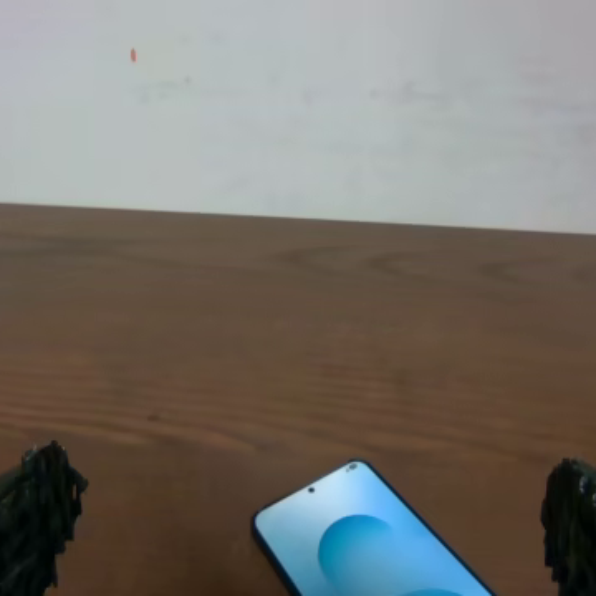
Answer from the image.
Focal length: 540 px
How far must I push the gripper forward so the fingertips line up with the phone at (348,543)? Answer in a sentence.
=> Ignoring sideways offset, the phone at (348,543) is ahead of the fingertips along the gripper's pointing direction by 0.109 metres.
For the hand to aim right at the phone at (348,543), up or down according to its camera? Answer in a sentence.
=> In the camera picture, the vertical way to aim at the phone at (348,543) is down.
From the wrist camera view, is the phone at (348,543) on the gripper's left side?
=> No.
